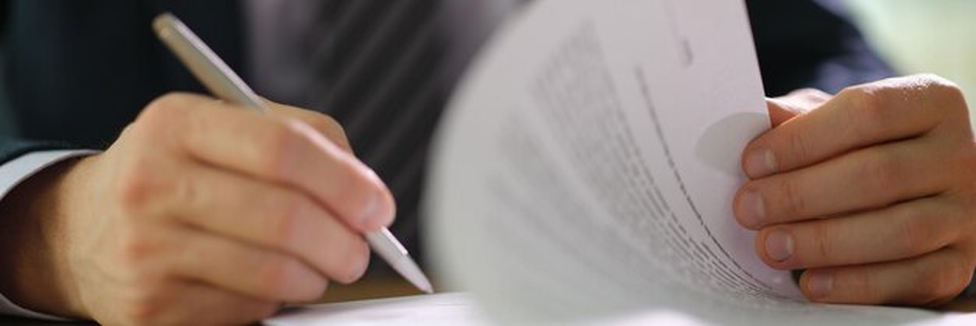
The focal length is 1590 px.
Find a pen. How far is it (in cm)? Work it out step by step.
Position in the image: (250, 100)
Opposite edges: (156, 16), (431, 290)
Apparent span = √((431 - 156)² + (290 - 16)²) = 388 px
Physical span ≈ 13.0 cm
Depth = focal length · physical span / apparent span = 1590 · 13.0 / 388 = 53.3 cm
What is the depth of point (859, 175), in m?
0.648
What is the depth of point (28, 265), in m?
0.658
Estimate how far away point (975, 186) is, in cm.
69.7
